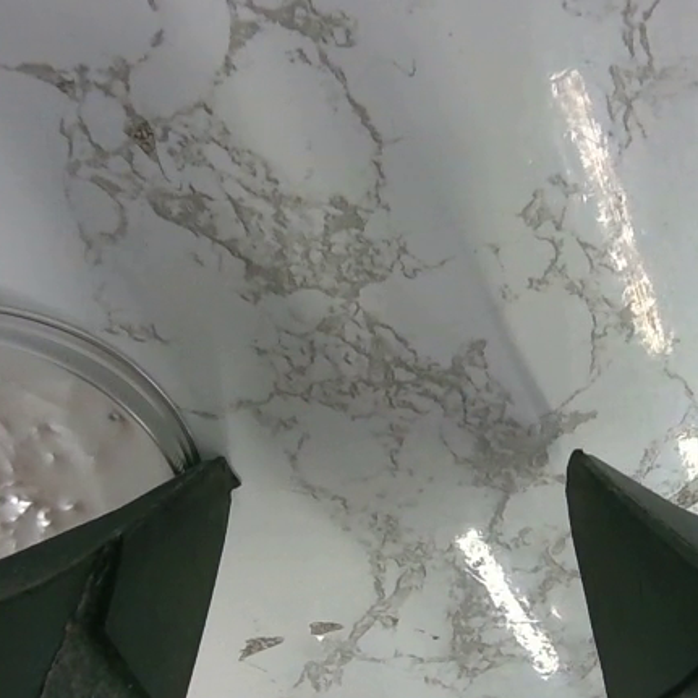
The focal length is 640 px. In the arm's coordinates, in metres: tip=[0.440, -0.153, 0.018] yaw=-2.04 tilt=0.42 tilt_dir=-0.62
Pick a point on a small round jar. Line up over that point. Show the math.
Small round jar: pixel (21, 428)
Going straight down, the gripper lands at: (394, 457)
Offset right in the image: about -0.077 m
Offset up in the image: about 0.019 m
Image right, in the arm's axes = (cos(yaw), sin(yaw)) = (cos(-2.04), sin(-2.04)) = (-0.452, -0.892)
Image up, in the arm's axes = (-sin(yaw), cos(yaw)) = (0.892, -0.452)
Move = offset right * image right + offset up * image up = -0.077 * (-0.452, -0.892) + 0.019 * (0.892, -0.452) = (0.052, 0.060) m
Goal = tip + move = (0.440, -0.153) + (0.052, 0.060) = (0.492, -0.093) m
Distance to move = sqrt(0.052^2 + 0.060^2) = 0.079 m
Already lined up (within 0.02 m)? 0.079 >= 0.02, so no
